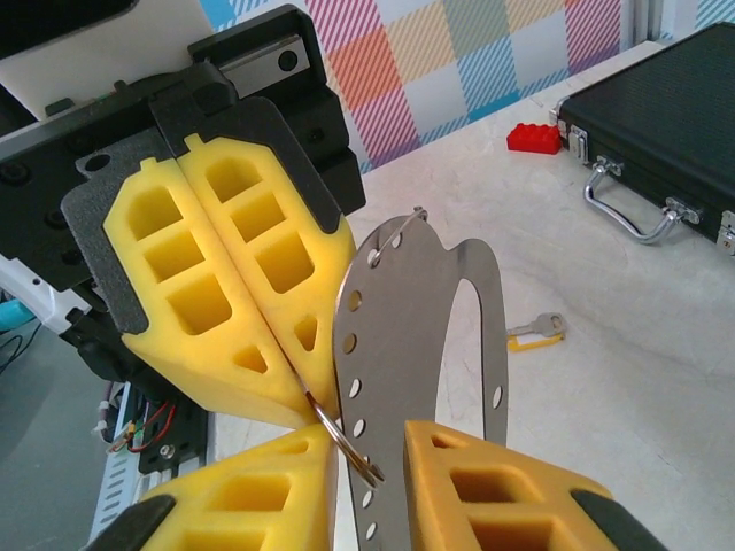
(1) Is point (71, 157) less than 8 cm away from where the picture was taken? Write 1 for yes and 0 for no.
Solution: 0
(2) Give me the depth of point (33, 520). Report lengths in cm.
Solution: 45.0 cm or so.
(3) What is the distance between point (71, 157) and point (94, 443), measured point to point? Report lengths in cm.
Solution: Around 49.2 cm, point to point.
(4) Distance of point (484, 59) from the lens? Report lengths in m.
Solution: Close to 0.678 m.
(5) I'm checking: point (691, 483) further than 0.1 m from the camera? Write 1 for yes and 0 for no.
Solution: 1
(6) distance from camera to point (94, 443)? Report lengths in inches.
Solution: About 19.4 in from the camera.
